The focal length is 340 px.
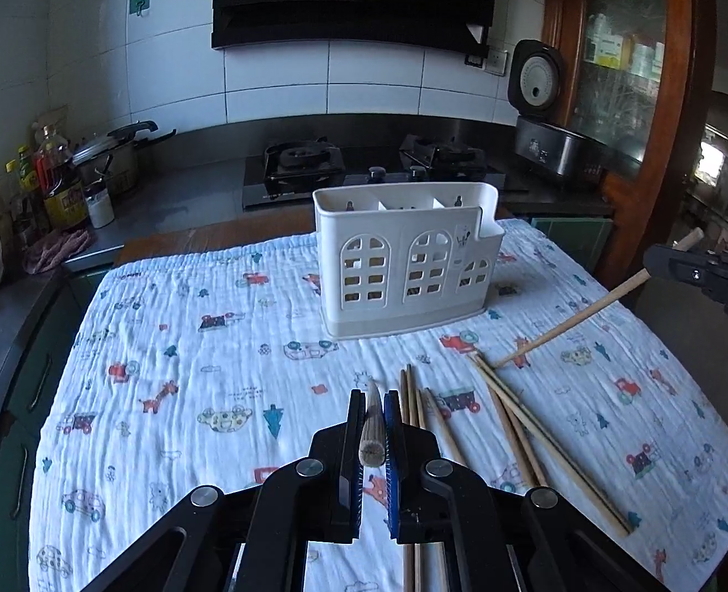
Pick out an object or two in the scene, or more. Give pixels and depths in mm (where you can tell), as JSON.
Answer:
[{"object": "white plastic utensil holder", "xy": [408, 264], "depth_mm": 315}, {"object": "single wooden chopstick", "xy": [372, 431]}, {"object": "printed cloth", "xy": [177, 389], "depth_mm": 292}]

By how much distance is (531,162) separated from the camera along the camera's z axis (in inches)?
37.77

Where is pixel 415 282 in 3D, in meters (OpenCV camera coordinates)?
(0.050, -0.013, 0.330)

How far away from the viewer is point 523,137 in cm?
95.7

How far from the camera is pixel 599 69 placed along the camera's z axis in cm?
82.3

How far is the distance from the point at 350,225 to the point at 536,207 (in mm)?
723

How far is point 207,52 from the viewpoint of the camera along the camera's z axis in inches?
30.11

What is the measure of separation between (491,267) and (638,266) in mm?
1019

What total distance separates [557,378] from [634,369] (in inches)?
5.09

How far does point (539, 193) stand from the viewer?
2.819 ft

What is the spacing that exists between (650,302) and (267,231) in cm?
149.5

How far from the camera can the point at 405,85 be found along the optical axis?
1.011 meters

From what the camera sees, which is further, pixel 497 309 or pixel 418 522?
pixel 497 309

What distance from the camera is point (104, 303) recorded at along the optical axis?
389 millimetres

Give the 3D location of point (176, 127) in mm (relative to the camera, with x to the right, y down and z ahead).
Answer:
(-603, -548, 878)

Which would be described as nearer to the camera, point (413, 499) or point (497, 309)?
point (413, 499)

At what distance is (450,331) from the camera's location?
0.368 meters

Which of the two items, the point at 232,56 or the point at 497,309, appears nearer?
the point at 497,309
